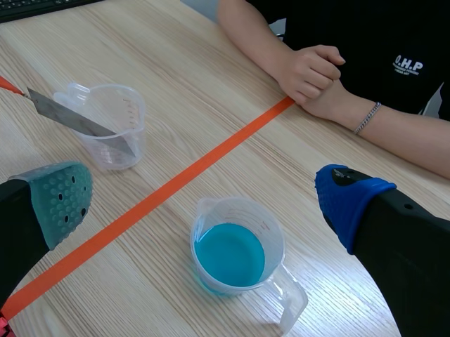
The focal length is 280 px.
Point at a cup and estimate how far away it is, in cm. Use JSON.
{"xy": [114, 105], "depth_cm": 37.8}
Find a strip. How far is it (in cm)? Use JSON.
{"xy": [39, 286], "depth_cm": 29.2}
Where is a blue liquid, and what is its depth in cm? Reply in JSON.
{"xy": [230, 252], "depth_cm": 32.6}
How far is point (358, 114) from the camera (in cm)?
47.0
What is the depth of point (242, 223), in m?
0.32
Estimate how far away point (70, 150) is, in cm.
39.3
